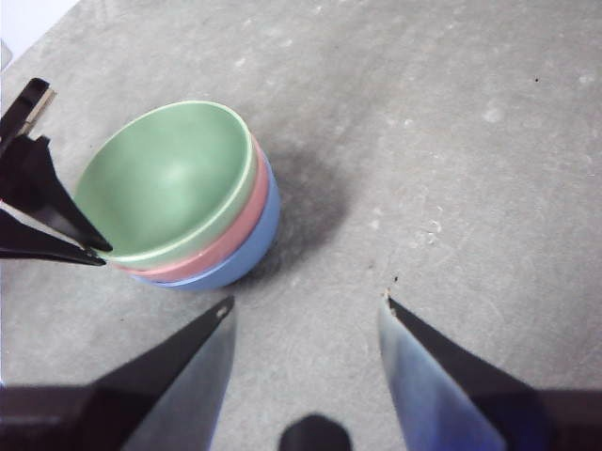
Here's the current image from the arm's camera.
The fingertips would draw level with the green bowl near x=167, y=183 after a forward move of 262 mm.
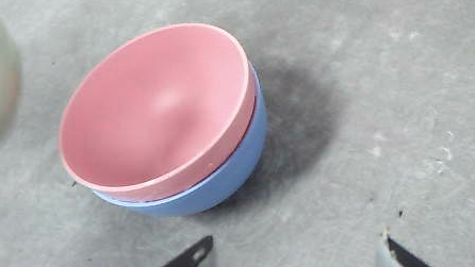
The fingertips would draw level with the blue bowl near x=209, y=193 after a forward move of 165 mm.
